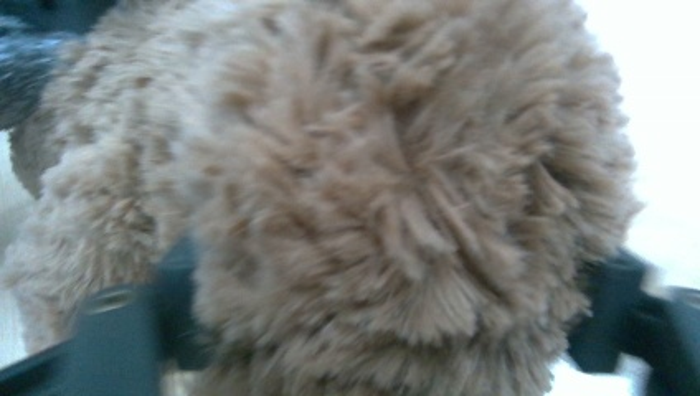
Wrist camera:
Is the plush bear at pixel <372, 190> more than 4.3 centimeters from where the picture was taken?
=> Yes.
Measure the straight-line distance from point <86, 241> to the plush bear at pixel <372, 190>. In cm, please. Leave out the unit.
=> 8.3
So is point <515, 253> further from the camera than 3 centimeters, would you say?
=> Yes.
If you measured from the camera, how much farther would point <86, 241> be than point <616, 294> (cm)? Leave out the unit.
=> 2.7
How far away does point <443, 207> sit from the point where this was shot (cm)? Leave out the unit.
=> 6.3
